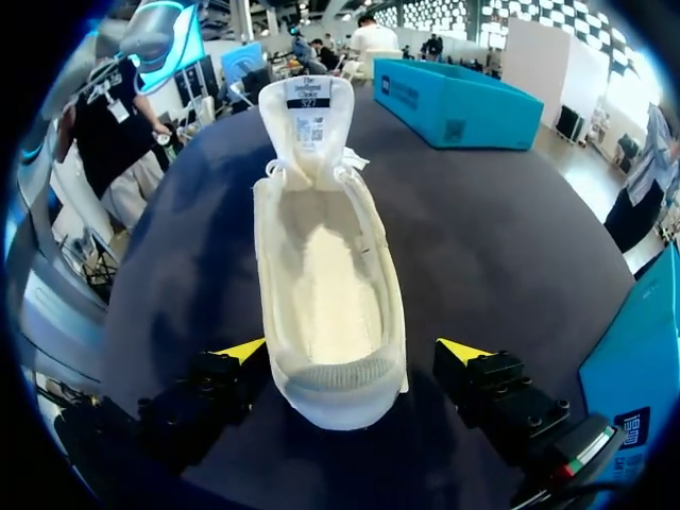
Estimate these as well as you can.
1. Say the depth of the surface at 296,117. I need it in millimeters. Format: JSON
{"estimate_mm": 144}
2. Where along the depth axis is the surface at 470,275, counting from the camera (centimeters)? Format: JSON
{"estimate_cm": 20.7}
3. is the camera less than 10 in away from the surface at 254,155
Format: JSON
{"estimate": false}
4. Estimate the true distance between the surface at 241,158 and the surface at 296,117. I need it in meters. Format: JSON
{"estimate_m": 0.317}
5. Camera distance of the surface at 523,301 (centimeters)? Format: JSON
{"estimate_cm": 18.5}
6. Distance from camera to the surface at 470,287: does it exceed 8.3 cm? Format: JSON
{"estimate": true}
